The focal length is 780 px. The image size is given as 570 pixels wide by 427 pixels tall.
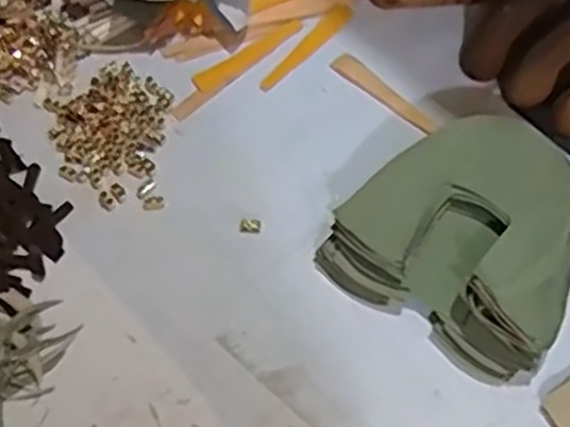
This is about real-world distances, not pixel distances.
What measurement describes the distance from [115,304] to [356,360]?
0.188m

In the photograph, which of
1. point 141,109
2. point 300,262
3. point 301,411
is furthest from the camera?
point 141,109

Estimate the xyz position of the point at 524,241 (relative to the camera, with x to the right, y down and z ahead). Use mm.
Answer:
(174, 21, 589)

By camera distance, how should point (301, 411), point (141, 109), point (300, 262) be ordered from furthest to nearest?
point (141, 109)
point (300, 262)
point (301, 411)

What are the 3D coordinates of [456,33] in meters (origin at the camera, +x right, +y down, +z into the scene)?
(0.155, -0.163, 0.728)

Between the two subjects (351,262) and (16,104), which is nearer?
(351,262)

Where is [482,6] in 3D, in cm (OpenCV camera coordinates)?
(18.1, -19.1, 74.4)

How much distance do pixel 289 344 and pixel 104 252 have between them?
0.549ft

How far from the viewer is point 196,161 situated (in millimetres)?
660

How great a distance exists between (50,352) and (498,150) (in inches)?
14.61

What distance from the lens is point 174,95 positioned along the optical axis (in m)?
0.696

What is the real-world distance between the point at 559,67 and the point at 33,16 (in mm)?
473

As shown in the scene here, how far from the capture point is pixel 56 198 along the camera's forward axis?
0.644m

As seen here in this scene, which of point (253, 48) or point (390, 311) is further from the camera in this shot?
point (253, 48)

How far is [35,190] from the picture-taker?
0.645 meters

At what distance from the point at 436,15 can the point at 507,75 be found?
0.097m

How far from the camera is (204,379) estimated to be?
0.574 metres

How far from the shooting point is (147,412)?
0.560 m

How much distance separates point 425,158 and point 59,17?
1.213 feet

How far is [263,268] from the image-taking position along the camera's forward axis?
24.31 inches

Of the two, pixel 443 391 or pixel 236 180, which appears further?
pixel 236 180

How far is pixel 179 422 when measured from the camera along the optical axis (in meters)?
0.559

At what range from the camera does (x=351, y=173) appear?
2.179 feet
